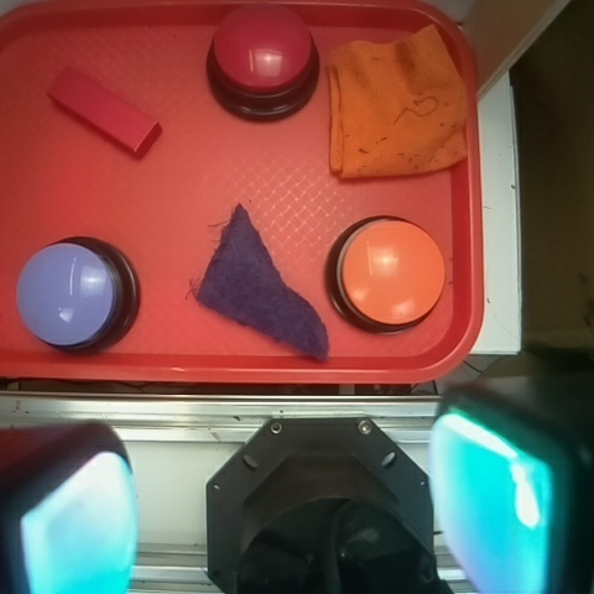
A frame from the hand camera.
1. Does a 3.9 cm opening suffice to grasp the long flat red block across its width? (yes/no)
Yes.
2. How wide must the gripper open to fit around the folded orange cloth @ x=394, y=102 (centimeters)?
9.7
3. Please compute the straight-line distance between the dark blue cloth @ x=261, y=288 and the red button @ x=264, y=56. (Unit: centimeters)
15.9
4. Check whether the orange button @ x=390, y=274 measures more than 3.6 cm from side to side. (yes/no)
Yes.
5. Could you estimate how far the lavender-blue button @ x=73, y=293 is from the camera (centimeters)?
26.4
